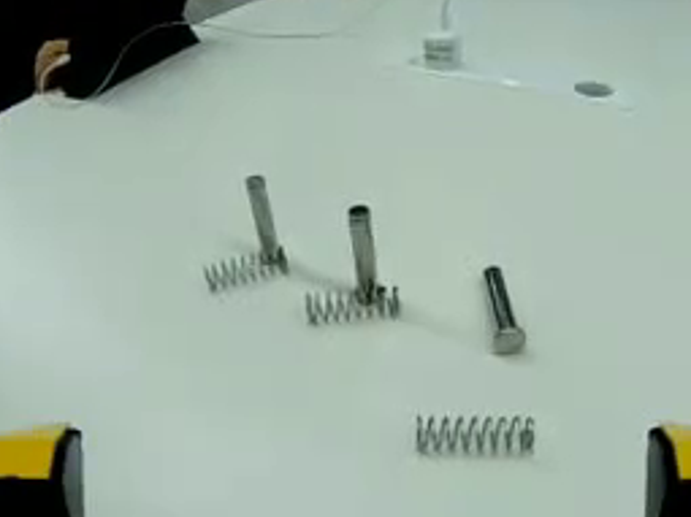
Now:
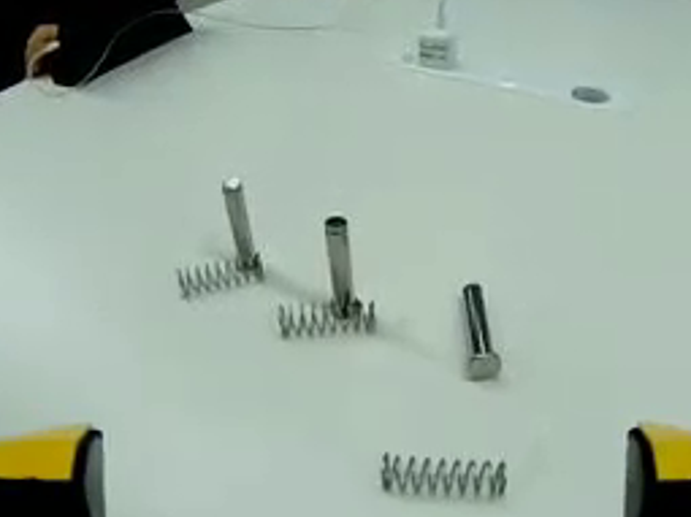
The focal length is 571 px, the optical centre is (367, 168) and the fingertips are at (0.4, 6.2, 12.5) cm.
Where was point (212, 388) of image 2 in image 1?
[241, 375]
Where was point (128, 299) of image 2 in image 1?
[151, 298]
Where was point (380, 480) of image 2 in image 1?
[415, 442]
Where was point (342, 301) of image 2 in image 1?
[366, 288]
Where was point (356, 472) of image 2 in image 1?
[387, 445]
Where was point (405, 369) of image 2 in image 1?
[429, 349]
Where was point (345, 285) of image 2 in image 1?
[369, 272]
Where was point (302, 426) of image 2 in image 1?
[332, 406]
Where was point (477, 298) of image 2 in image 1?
[497, 279]
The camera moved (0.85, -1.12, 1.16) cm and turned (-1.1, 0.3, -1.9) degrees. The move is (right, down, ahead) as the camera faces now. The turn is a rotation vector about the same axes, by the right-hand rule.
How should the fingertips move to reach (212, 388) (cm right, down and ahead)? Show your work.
Same point in image 1: (241, 375)
Lens distortion: too large to triangulate
Depth ≈ 26.1 cm
Right of the camera ≈ -7.7 cm
Down from the camera ≈ 11.0 cm
Offset = (right, down, depth) − fingertips = (-7.7, 11.0, 26.1) − (0.4, 6.2, 12.5) = (-8.1, 4.8, 13.6) cm
Would the fingertips close on that exact spot? no
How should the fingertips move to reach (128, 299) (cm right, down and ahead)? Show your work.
Same point in image 1: (151, 298)
Lens distortion: too large to triangulate
Depth ≈ 32.1 cm
Right of the camera ≈ -14.6 cm
Down from the camera ≈ 8.0 cm
Offset = (right, down, depth) − fingertips = (-14.6, 8.0, 32.1) − (0.4, 6.2, 12.5) = (-15.0, 1.8, 19.6) cm
Would the fingertips close on that exact spot? no
